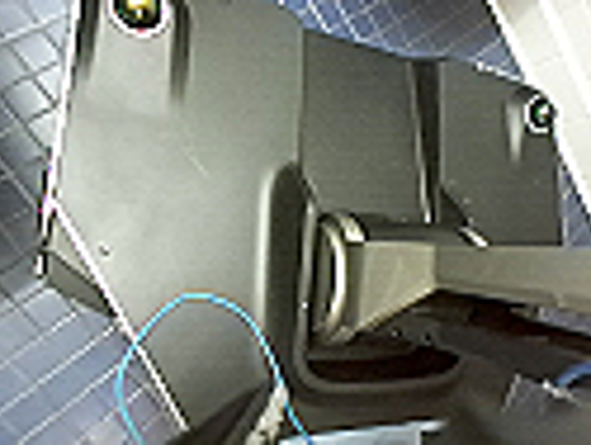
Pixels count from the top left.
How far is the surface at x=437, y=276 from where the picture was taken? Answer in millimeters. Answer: 274mm
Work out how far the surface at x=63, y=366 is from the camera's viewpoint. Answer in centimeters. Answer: 65.1cm
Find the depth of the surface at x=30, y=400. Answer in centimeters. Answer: 63.5cm
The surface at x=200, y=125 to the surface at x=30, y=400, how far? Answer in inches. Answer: 19.8in
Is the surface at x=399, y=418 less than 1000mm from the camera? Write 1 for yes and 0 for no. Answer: 1
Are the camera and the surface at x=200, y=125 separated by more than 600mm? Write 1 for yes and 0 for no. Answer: 0
